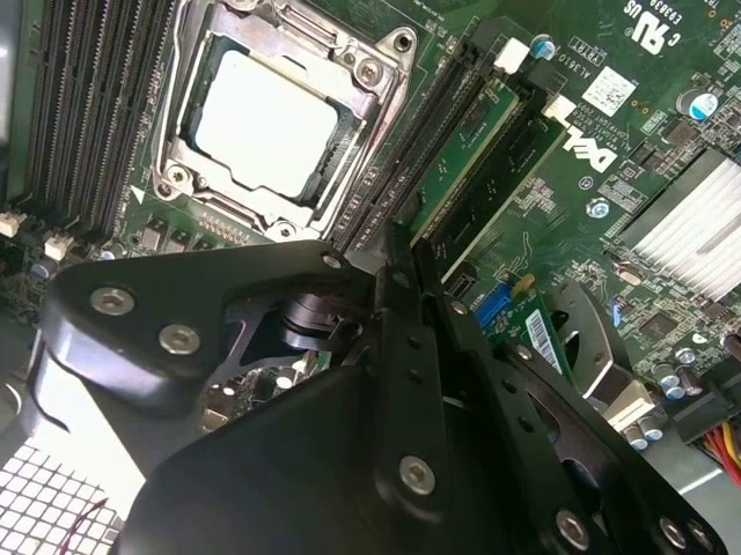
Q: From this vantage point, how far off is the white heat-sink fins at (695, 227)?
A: The camera is 15.9cm from the white heat-sink fins at (695, 227).
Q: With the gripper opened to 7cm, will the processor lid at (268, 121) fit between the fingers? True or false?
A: True.
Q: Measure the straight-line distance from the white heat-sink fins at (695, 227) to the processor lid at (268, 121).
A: Somewhere around 15.4cm.
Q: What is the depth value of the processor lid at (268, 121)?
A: Approximately 16.0cm.
